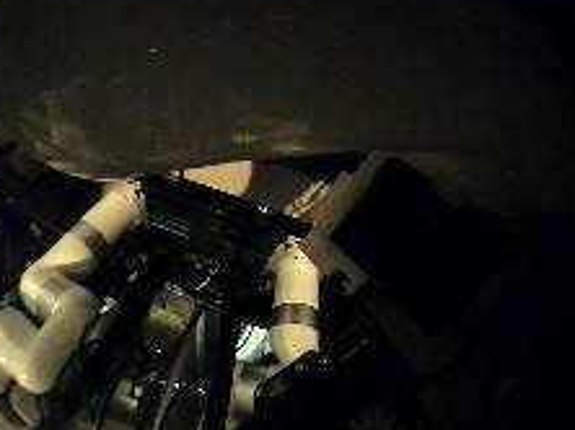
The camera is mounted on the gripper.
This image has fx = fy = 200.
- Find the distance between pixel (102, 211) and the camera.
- 299 mm.
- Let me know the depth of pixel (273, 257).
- 450 mm.
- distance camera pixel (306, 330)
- 308 mm.
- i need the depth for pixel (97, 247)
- 261 mm.
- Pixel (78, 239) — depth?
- 231 mm.
